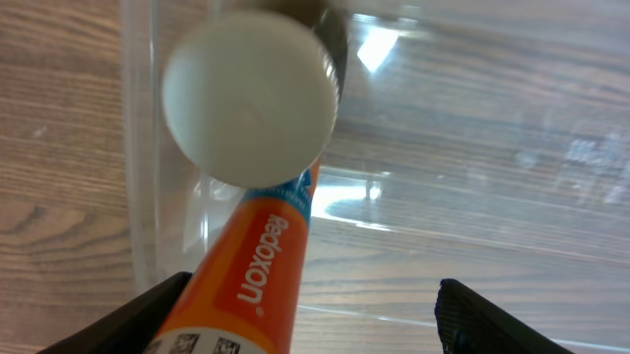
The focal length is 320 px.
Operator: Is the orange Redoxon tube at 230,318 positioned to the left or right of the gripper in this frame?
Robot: Left
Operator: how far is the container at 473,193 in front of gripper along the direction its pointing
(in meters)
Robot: 0.09 meters
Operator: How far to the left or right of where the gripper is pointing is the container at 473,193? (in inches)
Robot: Right by 4 inches
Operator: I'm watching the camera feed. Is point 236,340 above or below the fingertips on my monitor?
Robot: Below
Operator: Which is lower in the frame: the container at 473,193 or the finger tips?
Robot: The finger tips
